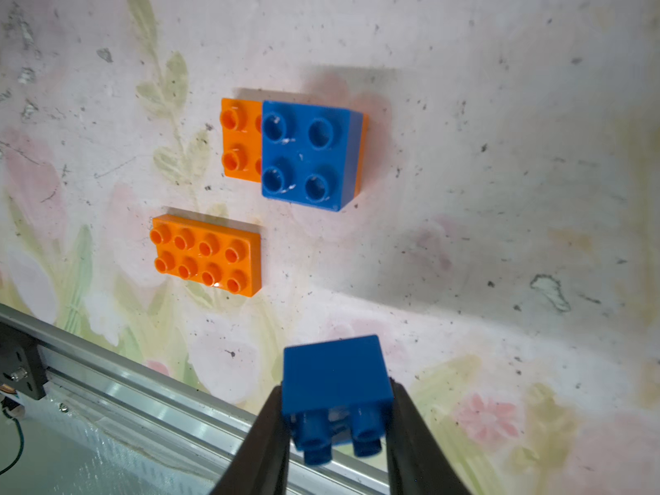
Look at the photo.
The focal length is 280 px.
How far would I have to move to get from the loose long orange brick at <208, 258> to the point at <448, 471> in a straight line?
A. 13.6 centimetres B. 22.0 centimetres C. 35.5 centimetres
A. 13.6 centimetres
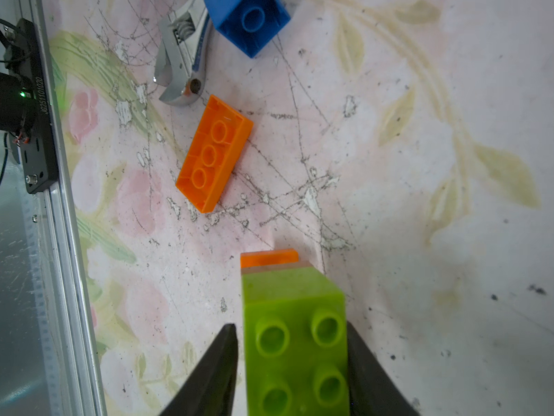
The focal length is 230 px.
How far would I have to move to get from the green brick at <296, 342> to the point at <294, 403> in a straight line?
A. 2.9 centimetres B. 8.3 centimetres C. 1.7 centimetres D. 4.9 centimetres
C. 1.7 centimetres
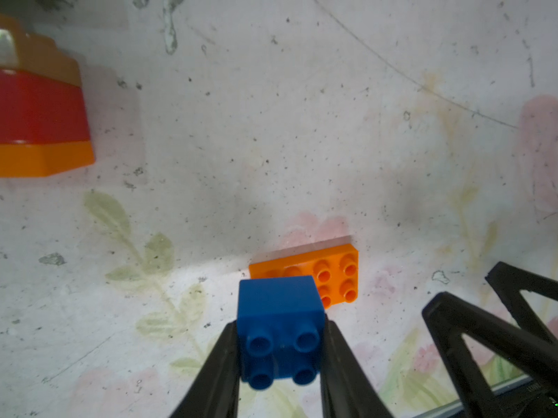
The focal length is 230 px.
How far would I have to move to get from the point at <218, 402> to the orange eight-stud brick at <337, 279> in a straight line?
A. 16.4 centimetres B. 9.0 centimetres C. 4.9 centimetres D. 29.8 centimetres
B. 9.0 centimetres
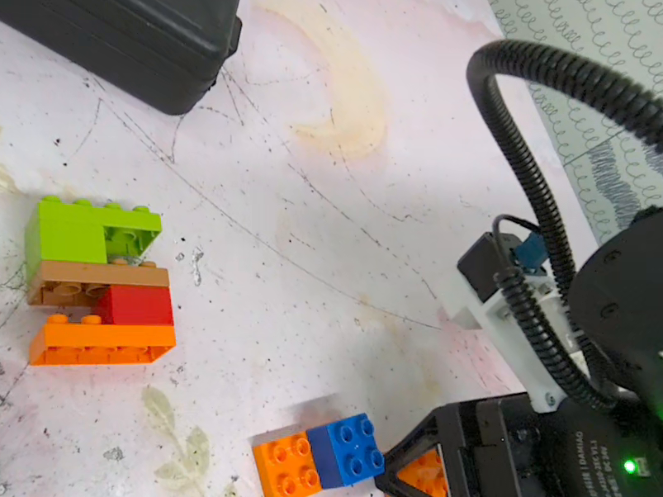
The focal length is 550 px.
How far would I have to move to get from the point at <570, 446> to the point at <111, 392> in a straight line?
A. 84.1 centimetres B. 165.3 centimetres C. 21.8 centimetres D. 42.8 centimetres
C. 21.8 centimetres
